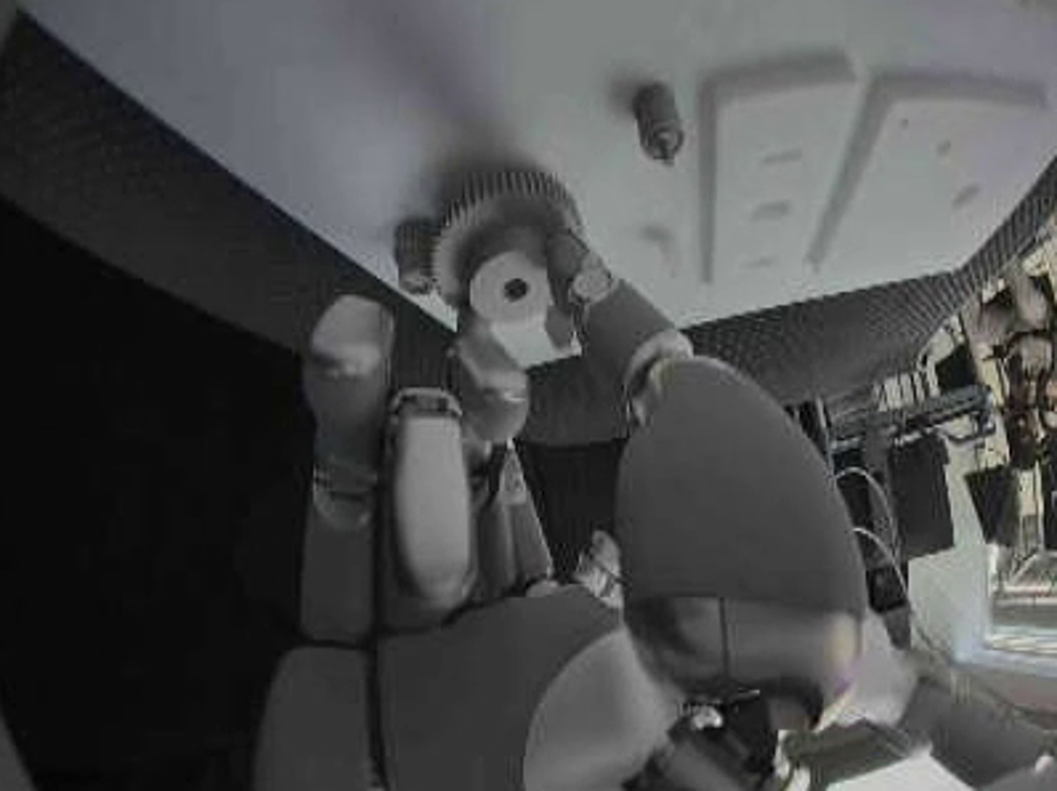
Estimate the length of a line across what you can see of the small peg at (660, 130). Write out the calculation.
True span ~ 2.3 cm
Opposite edges: (648, 82), (668, 162)
Apparent span = sqrt((668 - 648)**2 + (162 - 82)**2) = 82 px
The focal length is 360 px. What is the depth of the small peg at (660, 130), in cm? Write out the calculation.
Distance from the camera = focal length * true span / apparent span = 360 * 2.3 / 82 = 10.1 cm
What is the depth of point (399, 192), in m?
0.12
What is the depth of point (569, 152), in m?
0.12
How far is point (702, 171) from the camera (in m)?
0.12
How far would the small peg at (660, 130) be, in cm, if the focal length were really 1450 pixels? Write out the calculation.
Distance from the camera = focal length * true span / apparent span = 1450 * 2.3 / 82 = 40.7 cm
